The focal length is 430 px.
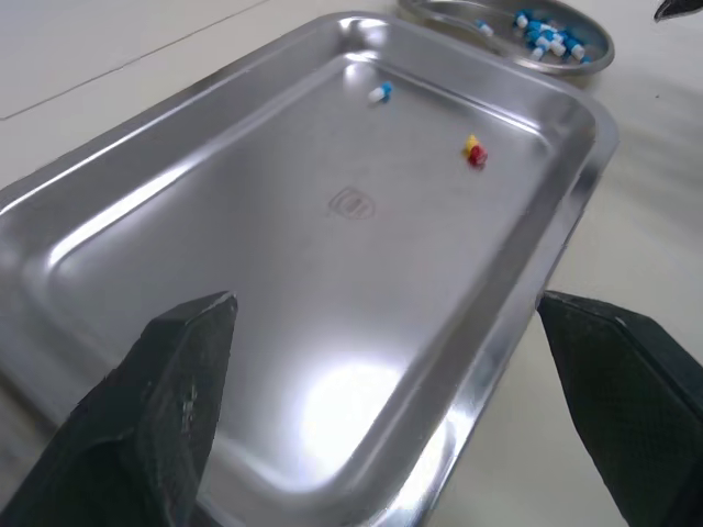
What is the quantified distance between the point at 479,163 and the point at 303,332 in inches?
5.83

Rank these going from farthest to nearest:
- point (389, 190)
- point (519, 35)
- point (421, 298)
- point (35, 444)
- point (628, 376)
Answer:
1. point (519, 35)
2. point (389, 190)
3. point (421, 298)
4. point (35, 444)
5. point (628, 376)

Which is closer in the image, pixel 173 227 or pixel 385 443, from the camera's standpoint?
pixel 385 443

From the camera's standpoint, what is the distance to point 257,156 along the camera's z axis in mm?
244

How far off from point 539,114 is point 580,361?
23.1 centimetres

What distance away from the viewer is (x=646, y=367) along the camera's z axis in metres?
0.066

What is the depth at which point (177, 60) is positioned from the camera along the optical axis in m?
0.296

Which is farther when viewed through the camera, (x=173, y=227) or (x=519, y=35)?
(x=519, y=35)

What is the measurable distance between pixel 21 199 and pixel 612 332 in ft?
0.719

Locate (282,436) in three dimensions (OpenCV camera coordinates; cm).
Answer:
(-2.5, 6.1, 15.5)

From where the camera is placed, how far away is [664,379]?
6.3cm

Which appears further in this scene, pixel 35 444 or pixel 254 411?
pixel 254 411

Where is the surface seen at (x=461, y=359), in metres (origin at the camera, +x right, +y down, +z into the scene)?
(0.042, 0.036, 0.165)

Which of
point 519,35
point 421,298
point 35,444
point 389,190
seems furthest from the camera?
point 519,35

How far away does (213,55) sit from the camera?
0.304m

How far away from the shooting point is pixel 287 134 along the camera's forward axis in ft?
0.847

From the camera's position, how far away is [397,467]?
13.9 cm

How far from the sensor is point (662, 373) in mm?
63

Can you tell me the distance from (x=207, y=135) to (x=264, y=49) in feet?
0.235

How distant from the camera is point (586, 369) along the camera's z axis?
3.24 inches

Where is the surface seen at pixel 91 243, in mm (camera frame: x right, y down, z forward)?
(-120, -10, 199)

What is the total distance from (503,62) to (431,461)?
0.253 metres

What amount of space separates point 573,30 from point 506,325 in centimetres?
30.2
